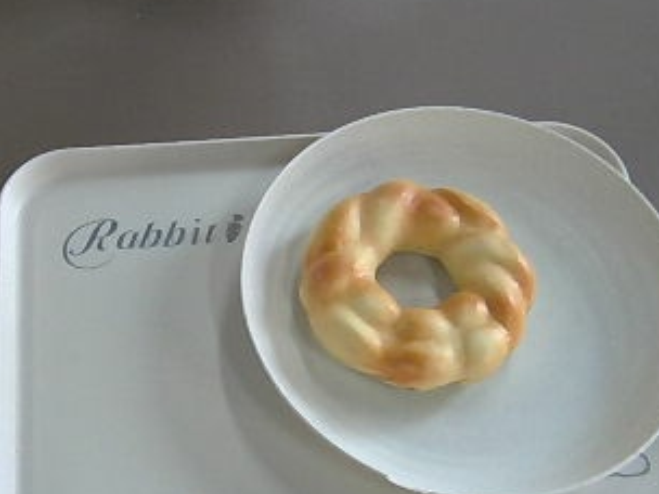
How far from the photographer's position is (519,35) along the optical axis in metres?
0.575

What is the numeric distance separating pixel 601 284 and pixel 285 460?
0.563ft

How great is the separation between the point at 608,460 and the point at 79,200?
0.882 feet

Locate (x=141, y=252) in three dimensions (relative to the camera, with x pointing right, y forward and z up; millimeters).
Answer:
(-89, 474, -2)

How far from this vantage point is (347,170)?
49.4 cm

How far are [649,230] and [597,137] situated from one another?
0.234ft

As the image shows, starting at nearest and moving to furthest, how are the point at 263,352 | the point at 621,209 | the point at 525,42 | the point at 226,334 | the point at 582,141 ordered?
1. the point at 263,352
2. the point at 226,334
3. the point at 621,209
4. the point at 582,141
5. the point at 525,42

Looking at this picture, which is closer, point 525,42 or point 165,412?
point 165,412

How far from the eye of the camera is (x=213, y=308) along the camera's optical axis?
46.1 centimetres

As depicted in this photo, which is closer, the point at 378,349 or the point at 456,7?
the point at 378,349

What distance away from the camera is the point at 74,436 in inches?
16.53

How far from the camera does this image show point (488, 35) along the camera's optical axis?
0.573m

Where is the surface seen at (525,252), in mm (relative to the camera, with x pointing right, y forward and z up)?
(93, 492, -3)

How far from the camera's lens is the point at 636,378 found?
1.476 ft

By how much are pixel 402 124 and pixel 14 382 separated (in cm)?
22.1

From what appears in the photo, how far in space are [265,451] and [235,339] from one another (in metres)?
0.056

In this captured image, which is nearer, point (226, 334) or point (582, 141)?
point (226, 334)

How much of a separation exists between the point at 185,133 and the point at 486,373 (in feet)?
0.652

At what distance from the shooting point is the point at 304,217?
479mm

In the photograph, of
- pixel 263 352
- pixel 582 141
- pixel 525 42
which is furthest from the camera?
pixel 525 42

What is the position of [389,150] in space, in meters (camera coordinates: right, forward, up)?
(0.029, 0.501, 0.047)

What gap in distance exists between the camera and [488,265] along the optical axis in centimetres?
45.2

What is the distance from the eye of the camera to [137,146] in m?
0.496
